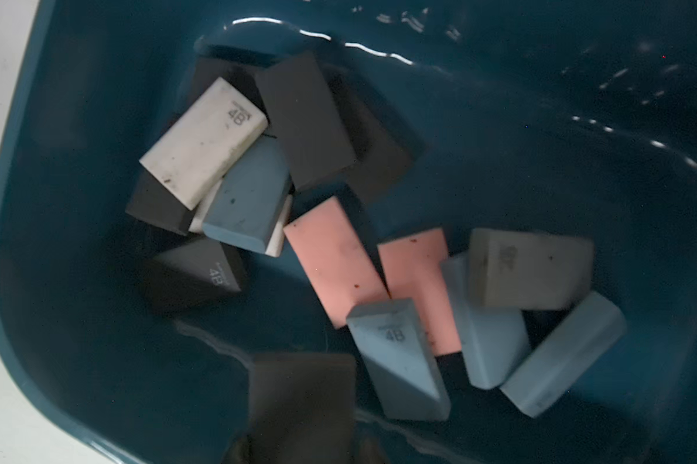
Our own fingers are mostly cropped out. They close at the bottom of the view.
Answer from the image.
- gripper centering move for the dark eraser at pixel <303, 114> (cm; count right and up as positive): (+0, +6)
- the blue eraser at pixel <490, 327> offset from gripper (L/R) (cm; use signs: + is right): +7
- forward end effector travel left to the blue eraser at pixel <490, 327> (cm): 5
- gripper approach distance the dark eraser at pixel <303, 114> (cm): 9
